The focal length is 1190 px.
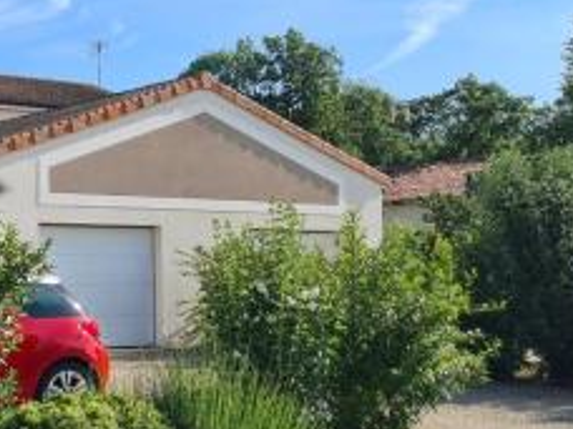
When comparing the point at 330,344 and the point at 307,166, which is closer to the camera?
the point at 330,344

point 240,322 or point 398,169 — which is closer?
point 240,322

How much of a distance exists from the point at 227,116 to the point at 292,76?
1058 inches

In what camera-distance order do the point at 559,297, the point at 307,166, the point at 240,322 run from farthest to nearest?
1. the point at 307,166
2. the point at 559,297
3. the point at 240,322

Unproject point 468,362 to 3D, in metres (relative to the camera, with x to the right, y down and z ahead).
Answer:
(1.45, 1.19, 9.96)

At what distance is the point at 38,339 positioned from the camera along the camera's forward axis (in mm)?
11364

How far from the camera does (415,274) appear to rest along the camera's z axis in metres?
10.1

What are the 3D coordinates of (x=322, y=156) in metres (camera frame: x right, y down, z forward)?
(0.62, -1.02, 21.20)

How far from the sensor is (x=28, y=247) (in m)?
7.09

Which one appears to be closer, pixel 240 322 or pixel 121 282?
pixel 240 322

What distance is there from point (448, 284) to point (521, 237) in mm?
6984

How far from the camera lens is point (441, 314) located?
31.8 ft

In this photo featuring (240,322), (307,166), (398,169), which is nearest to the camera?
(240,322)

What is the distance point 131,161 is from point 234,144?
2.13m

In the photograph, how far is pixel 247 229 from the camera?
999 centimetres

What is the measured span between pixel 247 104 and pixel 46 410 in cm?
1322

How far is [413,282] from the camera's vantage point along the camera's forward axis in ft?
32.3

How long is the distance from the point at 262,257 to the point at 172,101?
10077mm

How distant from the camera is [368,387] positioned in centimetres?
931

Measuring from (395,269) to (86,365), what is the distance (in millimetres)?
3578

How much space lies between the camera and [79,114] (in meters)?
18.3

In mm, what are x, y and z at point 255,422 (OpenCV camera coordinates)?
(-211, 1354, 7815)

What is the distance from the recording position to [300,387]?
893cm
